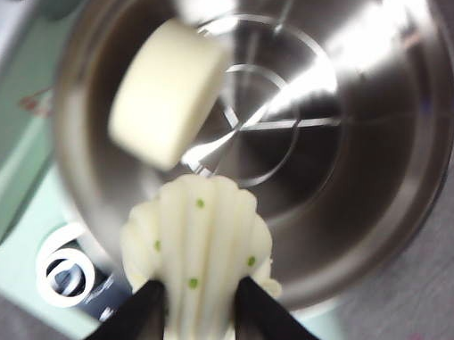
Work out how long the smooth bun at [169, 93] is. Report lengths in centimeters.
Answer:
It comes to about 6 centimeters.
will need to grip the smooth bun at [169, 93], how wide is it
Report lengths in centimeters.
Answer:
Maybe 4 centimeters.
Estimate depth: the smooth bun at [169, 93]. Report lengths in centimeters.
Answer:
The depth is 16 centimeters.
